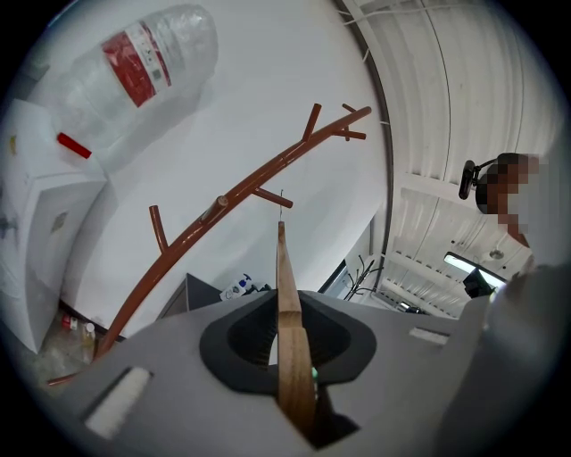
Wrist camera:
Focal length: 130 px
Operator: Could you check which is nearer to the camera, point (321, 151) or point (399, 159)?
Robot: point (321, 151)
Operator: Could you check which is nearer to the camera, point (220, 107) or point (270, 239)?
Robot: point (220, 107)
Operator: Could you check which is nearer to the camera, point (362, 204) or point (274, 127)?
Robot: point (274, 127)
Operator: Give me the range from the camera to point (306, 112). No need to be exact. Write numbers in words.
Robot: fifty-four centimetres
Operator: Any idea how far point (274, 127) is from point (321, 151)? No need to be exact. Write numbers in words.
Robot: thirty-one centimetres
